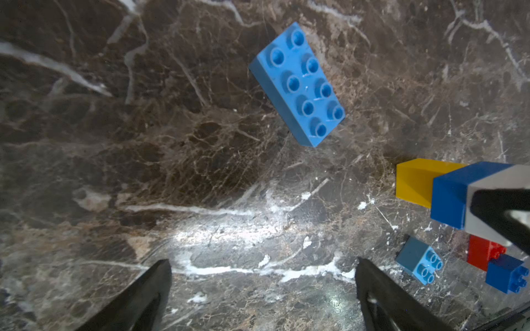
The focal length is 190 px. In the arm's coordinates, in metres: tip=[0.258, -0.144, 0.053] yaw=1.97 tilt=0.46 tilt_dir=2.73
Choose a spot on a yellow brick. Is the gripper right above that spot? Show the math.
Yellow brick: at (416, 171)
Where the gripper would land: (242, 229)
Gap right in the picture: about 0.152 m
Gap up in the picture: about 0.036 m
Picture right, in the arm's axes = (cos(yaw), sin(yaw)) = (cos(1.97), sin(1.97)) = (-0.389, 0.921)
Picture up, in the arm's axes = (-sin(yaw), cos(yaw)) = (-0.921, -0.389)
Move = gap right * picture right + gap up * picture up = 0.152 * (-0.389, 0.921) + 0.036 * (-0.921, -0.389) = (-0.092, 0.126) m
Target = tip + move = (0.258, -0.144) + (-0.092, 0.126) = (0.166, -0.018) m
Length of the move = sqrt((-0.092)^2 + 0.126^2) = 0.156 m
Lined up (within 0.02 m)? 0.156 >= 0.02, so no
